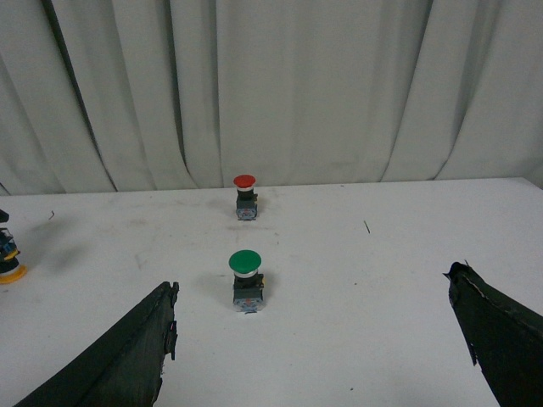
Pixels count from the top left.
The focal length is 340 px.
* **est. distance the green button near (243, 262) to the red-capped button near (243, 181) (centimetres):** 21.1
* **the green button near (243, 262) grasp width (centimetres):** 3.7
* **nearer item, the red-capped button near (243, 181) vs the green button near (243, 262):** green button
